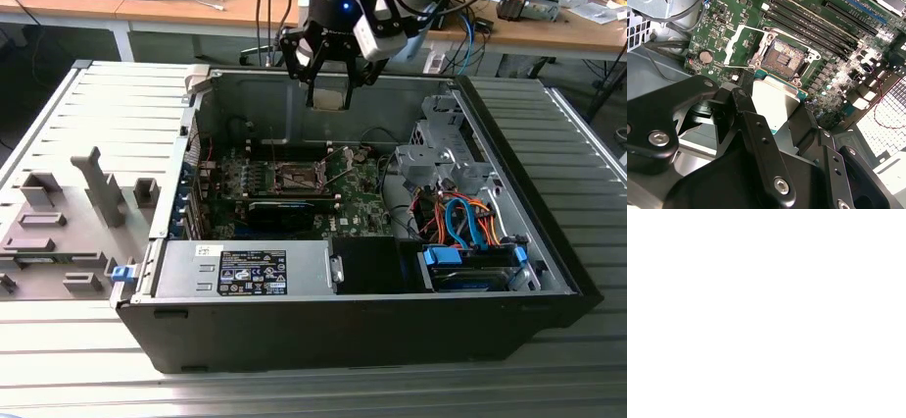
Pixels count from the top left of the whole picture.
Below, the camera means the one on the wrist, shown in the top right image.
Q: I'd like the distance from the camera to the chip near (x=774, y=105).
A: about 6.0 in
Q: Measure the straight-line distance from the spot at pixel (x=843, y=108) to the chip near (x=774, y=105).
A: about 9.6 in
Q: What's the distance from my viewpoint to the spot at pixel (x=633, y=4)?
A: about 7.2 in
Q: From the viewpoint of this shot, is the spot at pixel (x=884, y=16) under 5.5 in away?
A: no
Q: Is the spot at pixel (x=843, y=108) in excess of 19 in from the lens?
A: no
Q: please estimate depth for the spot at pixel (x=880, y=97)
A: about 11.9 in
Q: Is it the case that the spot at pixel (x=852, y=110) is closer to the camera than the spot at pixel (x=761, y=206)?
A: no
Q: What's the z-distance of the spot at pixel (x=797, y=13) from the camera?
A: about 10.2 in
